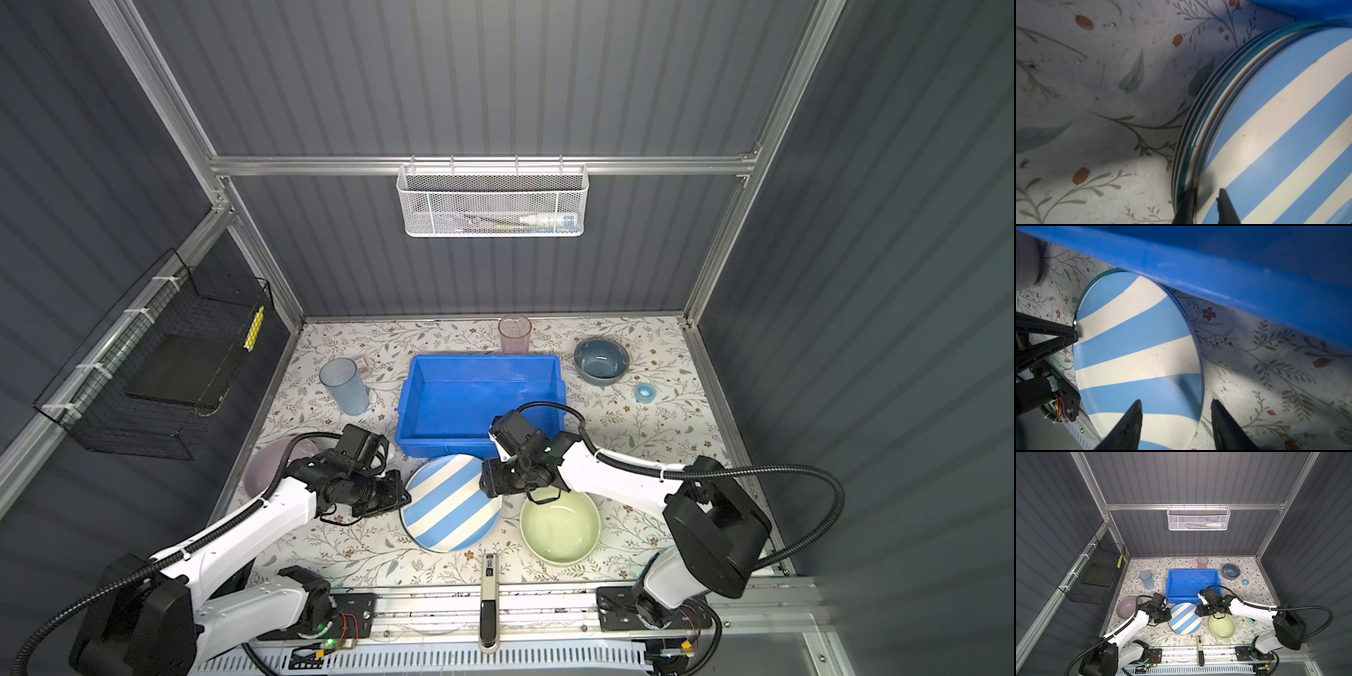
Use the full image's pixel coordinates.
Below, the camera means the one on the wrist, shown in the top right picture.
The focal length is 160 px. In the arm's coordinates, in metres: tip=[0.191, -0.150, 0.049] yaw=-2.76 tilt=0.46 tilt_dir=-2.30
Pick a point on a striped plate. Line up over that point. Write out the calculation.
Striped plate: pixel (1298, 136)
Going straight down, the gripper lands at: (1202, 198)
Offset right in the picture ≈ 0.078 m
Offset up in the picture ≈ 0.020 m
Picture right, in the arm's axes = (cos(yaw), sin(yaw)) = (cos(-2.76), sin(-2.76)) = (-0.928, -0.372)
Picture up, in the arm's axes = (-sin(yaw), cos(yaw)) = (0.372, -0.928)
Move = offset right × picture right + offset up × picture up = 0.078 × (-0.928, -0.372) + 0.020 × (0.372, -0.928) = (-0.065, -0.048) m
Goal = tip + move = (0.191, -0.150) + (-0.065, -0.048) = (0.126, -0.198) m
Distance to move = √((-0.065)² + (-0.048)²) = 0.081 m
Lined up before moving (within 0.02 m)? 0.081 ≥ 0.02, so no
